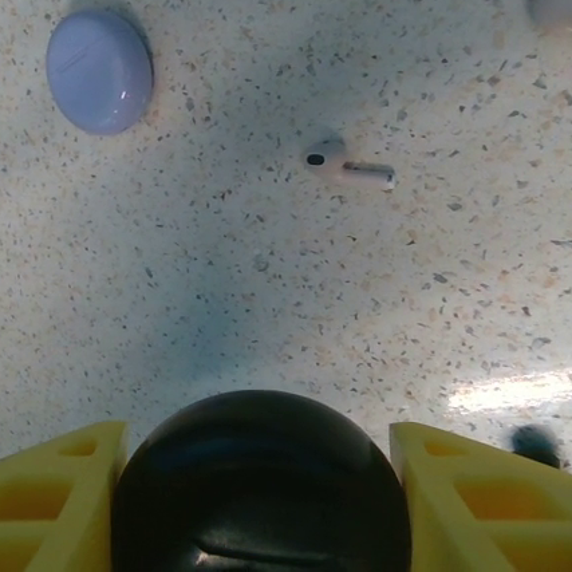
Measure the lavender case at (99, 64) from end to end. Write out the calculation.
True size ≈ 4.8 cm
Edges: (99, 8), (99, 134)
Size in the image = 134 - 8 = 126 px
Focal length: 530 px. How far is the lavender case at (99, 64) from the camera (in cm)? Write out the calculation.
Distance from the camera = focal length × true size / size in the image = 530 × 4.8 / 126 = 20.2 cm
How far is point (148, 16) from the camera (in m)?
0.21
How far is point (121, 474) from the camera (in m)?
0.08
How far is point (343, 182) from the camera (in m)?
0.19
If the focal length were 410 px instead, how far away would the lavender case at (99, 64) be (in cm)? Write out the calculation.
Distance from the camera = focal length × true size / size in the image = 410 × 4.8 / 126 = 15.6 cm
